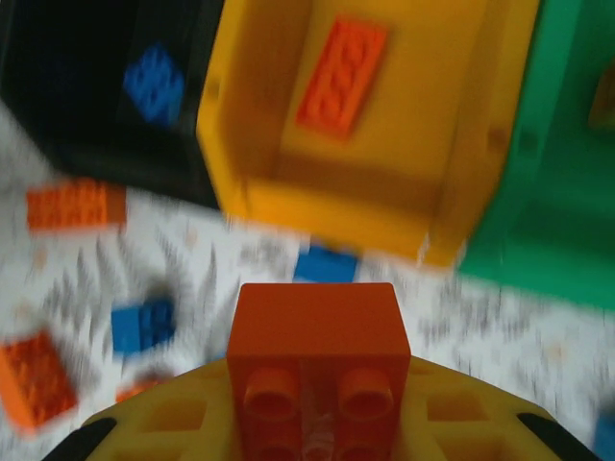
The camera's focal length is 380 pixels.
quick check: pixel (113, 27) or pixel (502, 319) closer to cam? pixel (502, 319)
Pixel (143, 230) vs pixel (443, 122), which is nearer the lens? pixel (443, 122)
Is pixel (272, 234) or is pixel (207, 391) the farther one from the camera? pixel (272, 234)
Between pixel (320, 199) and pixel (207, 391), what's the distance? 12 centimetres
